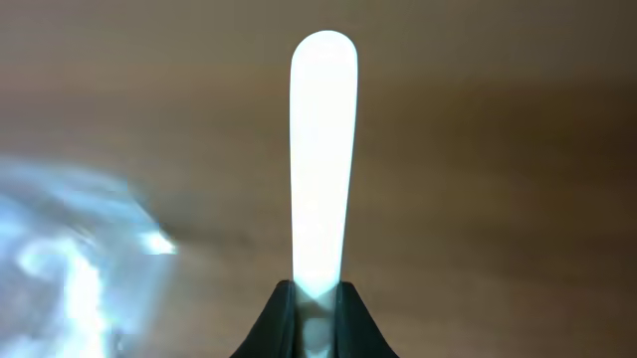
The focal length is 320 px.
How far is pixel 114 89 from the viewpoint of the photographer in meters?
0.338

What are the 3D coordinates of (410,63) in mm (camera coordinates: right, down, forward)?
(101, -122, 342)

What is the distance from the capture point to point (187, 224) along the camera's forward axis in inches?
10.83

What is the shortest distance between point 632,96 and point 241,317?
0.420m

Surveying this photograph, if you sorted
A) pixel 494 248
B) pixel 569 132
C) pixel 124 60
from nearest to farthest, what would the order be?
pixel 494 248
pixel 569 132
pixel 124 60

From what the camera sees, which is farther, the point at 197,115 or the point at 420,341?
the point at 197,115

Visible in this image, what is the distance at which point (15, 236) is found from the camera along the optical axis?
0.274m

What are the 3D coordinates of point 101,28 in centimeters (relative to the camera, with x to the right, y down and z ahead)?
(-25.2, -17.6, 37.6)

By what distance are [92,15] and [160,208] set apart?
280mm

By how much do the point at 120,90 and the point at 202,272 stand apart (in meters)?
0.218

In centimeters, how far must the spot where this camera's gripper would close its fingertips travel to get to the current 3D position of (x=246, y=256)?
18.0

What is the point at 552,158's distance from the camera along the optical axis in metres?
0.291

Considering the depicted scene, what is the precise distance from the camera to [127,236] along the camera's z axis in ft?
0.892

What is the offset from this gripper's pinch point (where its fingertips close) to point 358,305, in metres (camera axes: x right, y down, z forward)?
(0.010, -0.005, -0.020)

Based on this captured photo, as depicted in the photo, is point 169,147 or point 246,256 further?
point 169,147

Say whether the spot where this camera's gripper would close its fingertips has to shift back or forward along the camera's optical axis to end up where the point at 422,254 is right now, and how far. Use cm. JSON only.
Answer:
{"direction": "forward", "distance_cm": 16.5}

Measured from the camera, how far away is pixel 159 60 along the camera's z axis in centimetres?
35.3

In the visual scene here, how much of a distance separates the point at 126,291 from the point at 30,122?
0.214 m

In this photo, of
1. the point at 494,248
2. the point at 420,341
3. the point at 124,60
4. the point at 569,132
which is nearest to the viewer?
the point at 420,341

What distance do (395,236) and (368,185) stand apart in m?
0.050

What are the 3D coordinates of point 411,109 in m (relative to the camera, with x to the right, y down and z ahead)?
(0.094, -0.067, 0.317)

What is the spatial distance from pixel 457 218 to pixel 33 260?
1.166ft

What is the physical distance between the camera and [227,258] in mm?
262

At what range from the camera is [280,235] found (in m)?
0.269

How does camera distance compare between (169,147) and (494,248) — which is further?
(169,147)

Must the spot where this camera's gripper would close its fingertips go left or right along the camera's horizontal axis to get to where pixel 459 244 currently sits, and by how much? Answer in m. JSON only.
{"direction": "right", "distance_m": 0.117}

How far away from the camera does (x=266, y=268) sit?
0.258m
